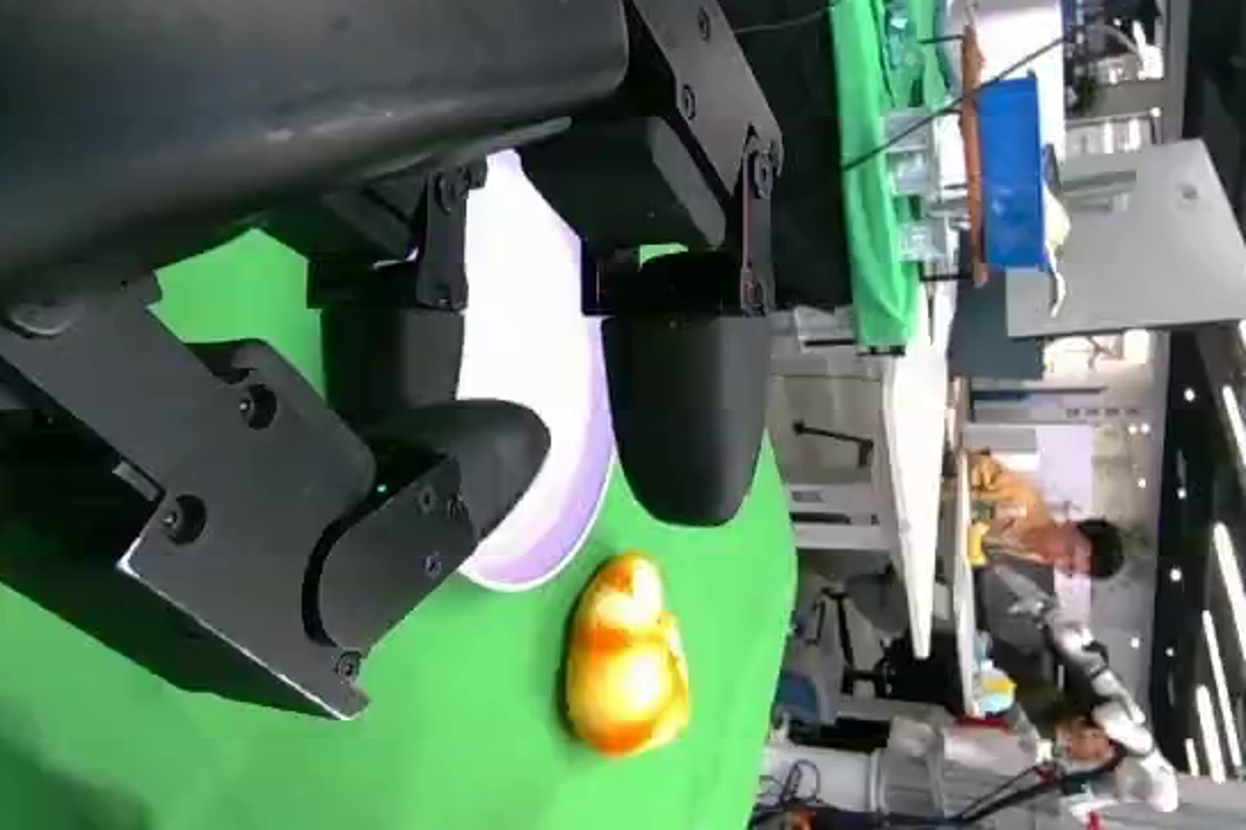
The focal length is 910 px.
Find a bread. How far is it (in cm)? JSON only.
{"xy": [627, 652], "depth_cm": 45.6}
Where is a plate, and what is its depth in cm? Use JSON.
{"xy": [538, 387], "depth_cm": 44.5}
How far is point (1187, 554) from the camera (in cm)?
484.3
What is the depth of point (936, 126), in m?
1.04
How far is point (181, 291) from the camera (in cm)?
26.2
